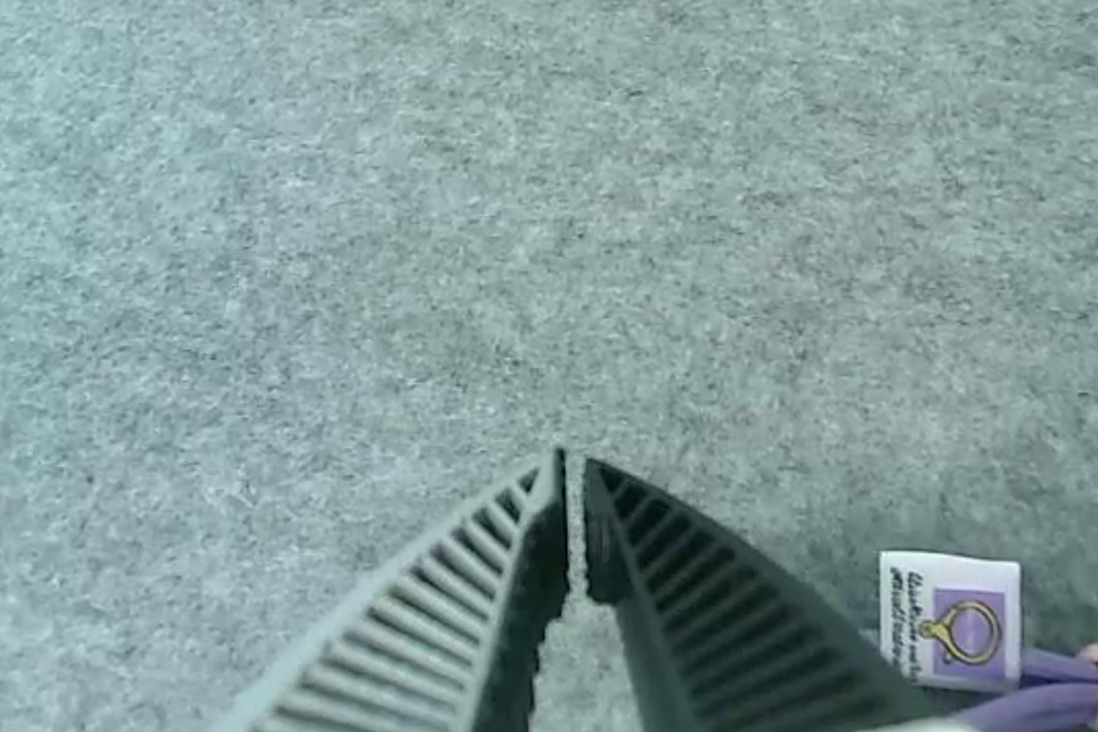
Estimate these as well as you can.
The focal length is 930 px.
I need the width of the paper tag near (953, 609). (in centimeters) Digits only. 3
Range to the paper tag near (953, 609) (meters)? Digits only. 0.20
